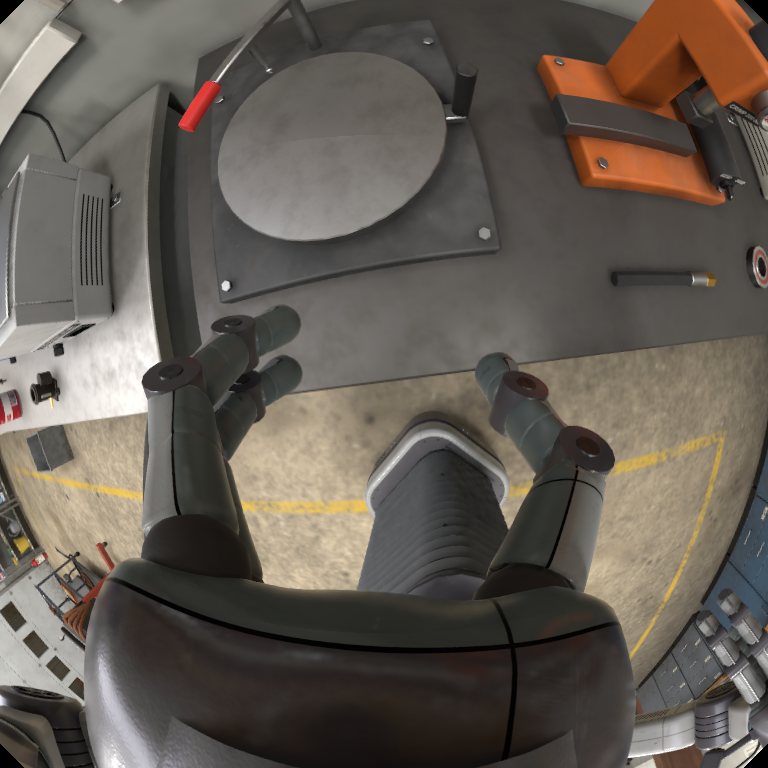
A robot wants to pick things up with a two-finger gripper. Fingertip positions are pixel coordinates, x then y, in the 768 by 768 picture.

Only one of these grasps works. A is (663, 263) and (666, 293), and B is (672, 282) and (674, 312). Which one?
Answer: A

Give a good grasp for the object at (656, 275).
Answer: [[664, 264], [668, 293]]

